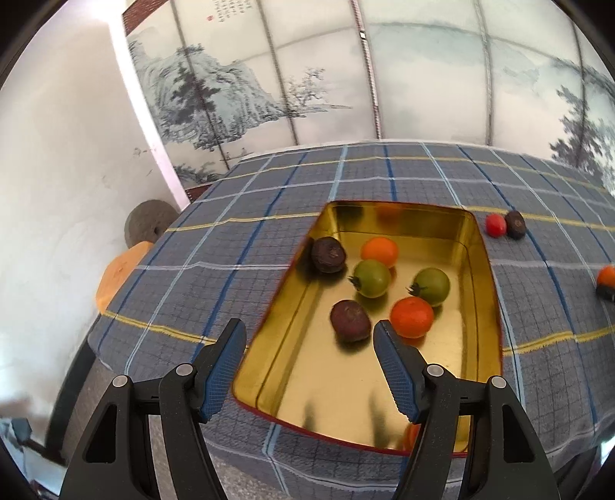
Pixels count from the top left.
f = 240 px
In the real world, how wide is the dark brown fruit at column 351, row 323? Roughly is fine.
30 mm

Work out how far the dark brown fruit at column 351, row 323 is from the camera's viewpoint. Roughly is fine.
181 mm

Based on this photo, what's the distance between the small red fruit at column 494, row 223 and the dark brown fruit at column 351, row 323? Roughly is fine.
231 mm

